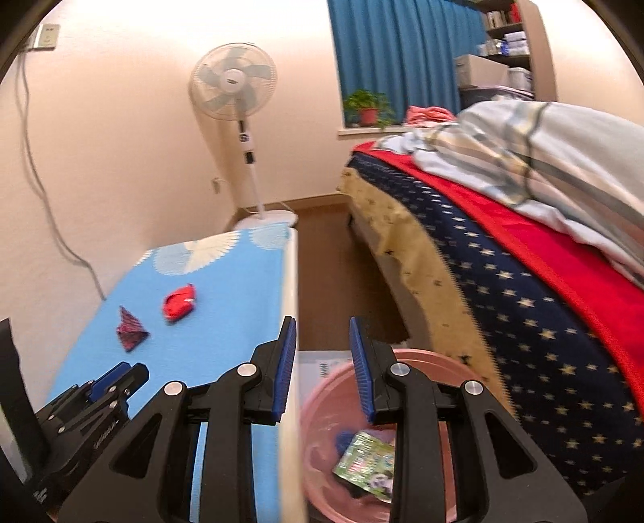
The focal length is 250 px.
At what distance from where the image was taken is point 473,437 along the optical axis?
0.046 metres

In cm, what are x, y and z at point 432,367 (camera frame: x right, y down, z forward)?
(15.3, 14.2, 29.7)

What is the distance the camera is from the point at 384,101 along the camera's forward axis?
1.519 meters

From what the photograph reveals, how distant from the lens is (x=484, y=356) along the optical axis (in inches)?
9.39

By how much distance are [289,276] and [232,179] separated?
131.1 centimetres

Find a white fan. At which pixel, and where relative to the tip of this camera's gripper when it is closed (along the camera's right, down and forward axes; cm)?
(234,82), offset (-41.2, -89.3, 74.8)

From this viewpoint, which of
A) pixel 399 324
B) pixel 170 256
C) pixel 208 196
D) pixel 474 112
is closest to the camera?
pixel 474 112

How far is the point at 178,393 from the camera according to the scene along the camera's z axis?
0.206 ft

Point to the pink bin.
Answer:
(419,362)

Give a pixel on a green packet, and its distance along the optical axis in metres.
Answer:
[364,458], 0.324 metres

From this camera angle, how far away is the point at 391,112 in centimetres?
159.2

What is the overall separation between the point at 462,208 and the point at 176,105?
44.56 inches

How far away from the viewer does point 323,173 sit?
1535 mm

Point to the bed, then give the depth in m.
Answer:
[523, 289], 0.181 m

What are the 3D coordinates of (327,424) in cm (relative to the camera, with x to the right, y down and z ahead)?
(0.9, 23.4, 30.8)

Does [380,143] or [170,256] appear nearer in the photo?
[170,256]

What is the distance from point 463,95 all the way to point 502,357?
2539mm

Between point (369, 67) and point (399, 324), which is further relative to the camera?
point (369, 67)

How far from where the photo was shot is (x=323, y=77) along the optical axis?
1186 millimetres

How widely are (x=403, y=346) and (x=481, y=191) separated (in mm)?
419

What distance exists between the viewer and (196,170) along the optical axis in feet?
3.292
